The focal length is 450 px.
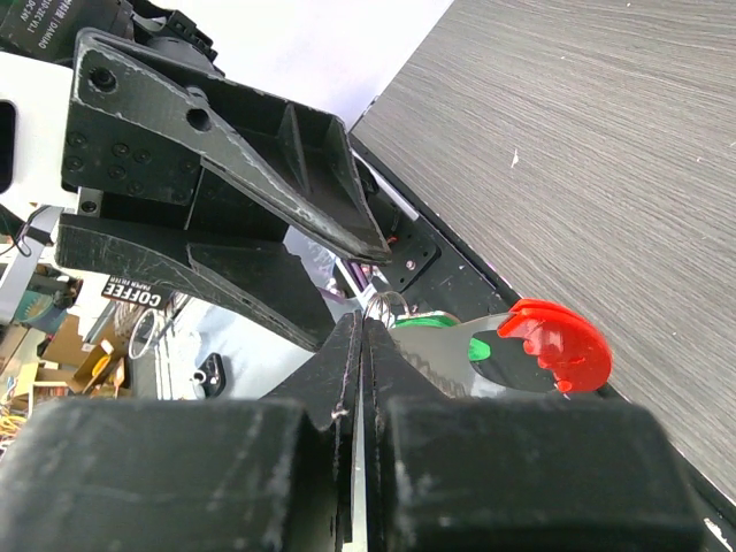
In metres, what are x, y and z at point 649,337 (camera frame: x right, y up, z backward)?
(0.205, -0.046, -0.328)

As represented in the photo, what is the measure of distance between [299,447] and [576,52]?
1.807 ft

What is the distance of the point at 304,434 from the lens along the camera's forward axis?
0.132 ft

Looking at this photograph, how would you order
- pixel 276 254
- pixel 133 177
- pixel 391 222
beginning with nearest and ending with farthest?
pixel 133 177 → pixel 276 254 → pixel 391 222

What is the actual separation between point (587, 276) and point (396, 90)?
44.6 cm

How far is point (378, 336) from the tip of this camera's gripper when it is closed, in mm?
27

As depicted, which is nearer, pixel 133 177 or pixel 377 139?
pixel 133 177

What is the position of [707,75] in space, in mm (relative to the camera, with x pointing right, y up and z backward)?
(280, 166, -369)

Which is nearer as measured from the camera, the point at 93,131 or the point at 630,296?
the point at 93,131

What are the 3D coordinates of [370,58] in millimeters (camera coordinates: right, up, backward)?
(2, 356, -734)

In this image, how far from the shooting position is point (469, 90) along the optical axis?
1.866ft

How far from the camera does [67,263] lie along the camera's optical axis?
18.2 centimetres

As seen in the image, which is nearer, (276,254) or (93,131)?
(93,131)

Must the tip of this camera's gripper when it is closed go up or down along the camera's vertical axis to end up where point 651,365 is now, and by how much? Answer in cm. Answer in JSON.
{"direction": "down", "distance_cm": 4.6}

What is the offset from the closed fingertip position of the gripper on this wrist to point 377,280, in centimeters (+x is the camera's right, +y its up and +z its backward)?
(1.2, 1.2, -39.8)

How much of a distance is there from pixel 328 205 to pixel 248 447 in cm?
13.7

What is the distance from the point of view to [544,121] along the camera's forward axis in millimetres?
469

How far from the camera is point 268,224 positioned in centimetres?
22.3

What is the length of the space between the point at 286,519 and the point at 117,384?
3.657 meters

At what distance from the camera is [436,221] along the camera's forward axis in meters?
0.525

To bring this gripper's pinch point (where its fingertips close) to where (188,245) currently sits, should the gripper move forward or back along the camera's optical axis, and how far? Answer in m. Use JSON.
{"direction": "forward", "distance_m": 0.042}

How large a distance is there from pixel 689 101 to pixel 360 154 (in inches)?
16.74

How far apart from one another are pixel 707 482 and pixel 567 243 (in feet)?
0.665

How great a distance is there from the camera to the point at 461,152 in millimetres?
537

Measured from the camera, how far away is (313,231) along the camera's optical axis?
0.518ft

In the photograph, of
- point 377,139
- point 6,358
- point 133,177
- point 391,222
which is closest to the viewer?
point 133,177

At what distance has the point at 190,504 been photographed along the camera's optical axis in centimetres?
3.0
